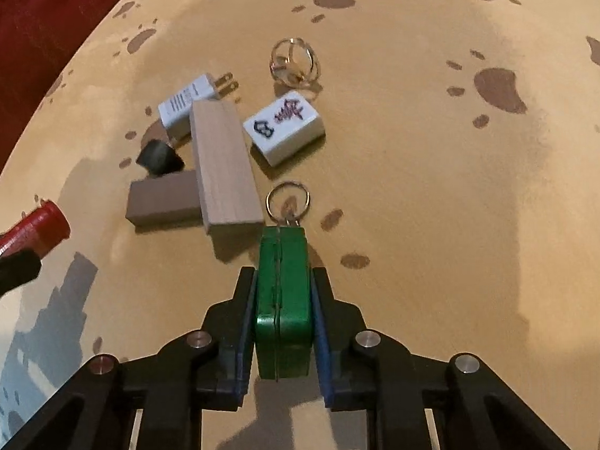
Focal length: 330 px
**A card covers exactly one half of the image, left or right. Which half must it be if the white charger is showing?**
Right

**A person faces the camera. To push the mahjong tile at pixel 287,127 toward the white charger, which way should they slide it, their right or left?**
Right

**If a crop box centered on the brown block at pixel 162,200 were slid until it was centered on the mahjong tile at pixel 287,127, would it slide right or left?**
Right

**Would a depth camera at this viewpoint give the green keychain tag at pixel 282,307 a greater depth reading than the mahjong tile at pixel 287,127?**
No

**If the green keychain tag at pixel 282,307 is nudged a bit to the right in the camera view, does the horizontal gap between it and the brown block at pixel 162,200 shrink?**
No

